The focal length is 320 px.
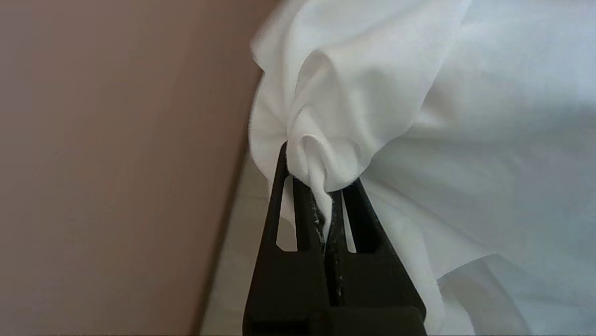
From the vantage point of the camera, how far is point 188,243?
101.7cm

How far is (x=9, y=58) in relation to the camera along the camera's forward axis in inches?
24.68

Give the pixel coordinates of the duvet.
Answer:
(420, 86)

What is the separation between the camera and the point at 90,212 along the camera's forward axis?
2.518ft

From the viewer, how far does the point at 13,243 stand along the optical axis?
64.2 cm

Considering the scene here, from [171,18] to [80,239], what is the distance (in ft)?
2.111

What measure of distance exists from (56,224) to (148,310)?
1.189ft

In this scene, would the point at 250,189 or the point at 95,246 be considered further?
the point at 250,189

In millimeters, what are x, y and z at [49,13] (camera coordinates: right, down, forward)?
(-531, -331, 680)

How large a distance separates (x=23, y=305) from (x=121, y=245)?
22.3 centimetres

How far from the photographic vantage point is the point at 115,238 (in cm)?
82.1

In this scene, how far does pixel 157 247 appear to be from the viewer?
3.038ft

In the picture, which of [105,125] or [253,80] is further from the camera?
[253,80]

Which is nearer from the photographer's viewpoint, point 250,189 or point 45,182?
point 45,182

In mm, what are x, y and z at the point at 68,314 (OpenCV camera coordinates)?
(-531, 339, 735)

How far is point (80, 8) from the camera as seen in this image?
2.390 ft

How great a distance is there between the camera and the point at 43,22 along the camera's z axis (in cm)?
67.0

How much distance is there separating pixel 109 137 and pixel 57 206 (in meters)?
0.197
